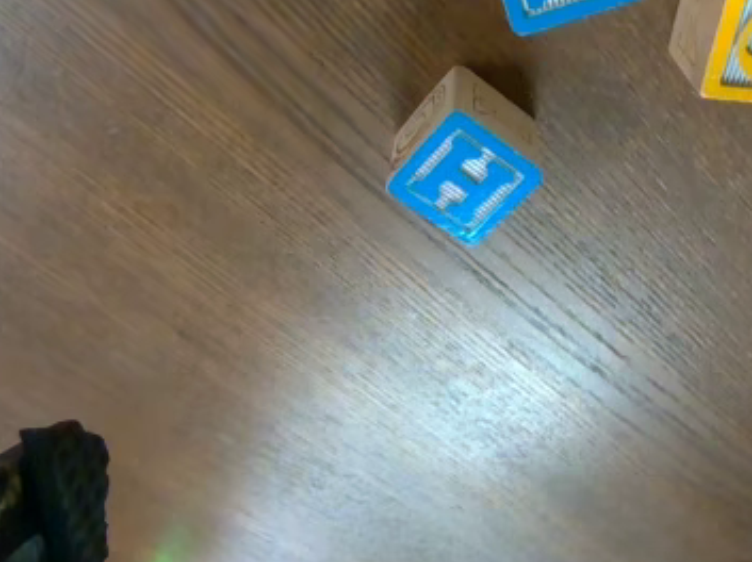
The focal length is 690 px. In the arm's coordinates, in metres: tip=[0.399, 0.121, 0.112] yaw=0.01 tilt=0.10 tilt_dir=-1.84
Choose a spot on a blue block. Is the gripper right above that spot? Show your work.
Blue block: at (467, 177)
Going straight down, the gripper lands at: (455, 156)
Error right in the image ≈ 0.004 m
Error up in the image ≈ -0.006 m
Image right, in the arm's axes = (cos(yaw), sin(yaw)) = (cos(0.01), sin(0.01)) = (1.000, 0.010)
Image up, in the arm's axes = (-sin(yaw), cos(yaw)) = (-0.010, 1.000)
Move = error right · image right + error up · image up = 0.004 · (1.000, 0.010) + (-0.006) · (-0.010, 1.000) = (0.004, -0.006) m
New position = tip + move = (0.399, 0.121) + (0.004, -0.006) = (0.403, 0.115) m
Length of the move = √(0.004² + (-0.006)²) = 0.007 m
Lined up (within 0.02 m)? 0.007 < 0.02, so yes
